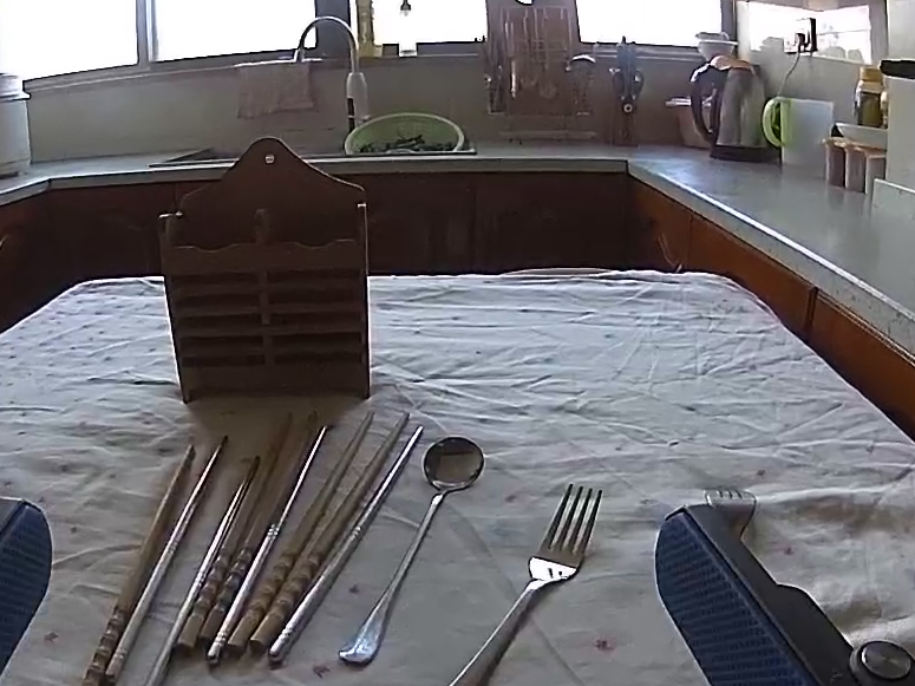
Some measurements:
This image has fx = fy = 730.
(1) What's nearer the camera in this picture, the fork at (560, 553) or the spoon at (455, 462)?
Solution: fork
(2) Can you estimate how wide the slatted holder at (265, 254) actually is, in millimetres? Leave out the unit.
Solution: 143
